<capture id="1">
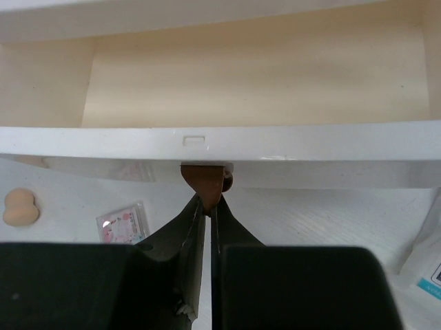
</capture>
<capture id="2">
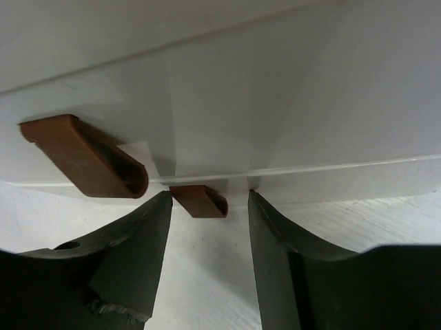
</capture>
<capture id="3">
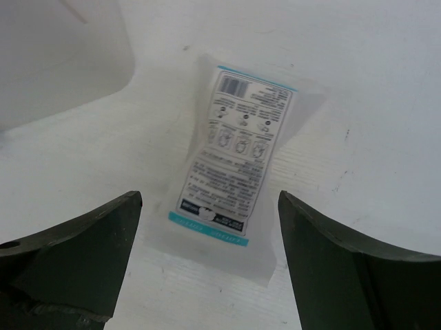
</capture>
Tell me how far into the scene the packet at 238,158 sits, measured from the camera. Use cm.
18.1
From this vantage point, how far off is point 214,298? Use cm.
23.5
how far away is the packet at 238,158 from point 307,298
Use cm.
9.8
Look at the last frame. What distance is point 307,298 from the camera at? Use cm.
10.4
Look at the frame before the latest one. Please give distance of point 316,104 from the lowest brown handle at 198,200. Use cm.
8.8
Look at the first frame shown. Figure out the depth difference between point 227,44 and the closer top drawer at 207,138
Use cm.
9.5
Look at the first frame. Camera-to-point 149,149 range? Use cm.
10.6
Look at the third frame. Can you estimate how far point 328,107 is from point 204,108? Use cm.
10.7
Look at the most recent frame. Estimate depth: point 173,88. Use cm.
23.2
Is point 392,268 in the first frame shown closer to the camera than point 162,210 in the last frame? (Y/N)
N
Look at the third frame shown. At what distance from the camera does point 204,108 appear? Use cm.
19.3
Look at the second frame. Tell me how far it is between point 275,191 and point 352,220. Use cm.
5.2
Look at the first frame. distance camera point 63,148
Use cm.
11.5
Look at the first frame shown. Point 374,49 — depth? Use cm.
17.4
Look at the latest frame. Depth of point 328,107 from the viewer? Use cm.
22.5
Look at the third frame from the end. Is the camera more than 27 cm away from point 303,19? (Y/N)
N
